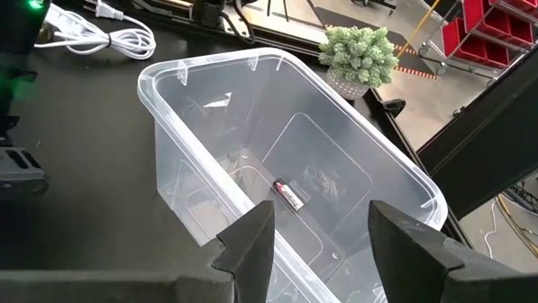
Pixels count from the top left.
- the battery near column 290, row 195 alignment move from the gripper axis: 1.4 cm to the left, 12.2 cm down
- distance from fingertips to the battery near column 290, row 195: 28.6 cm
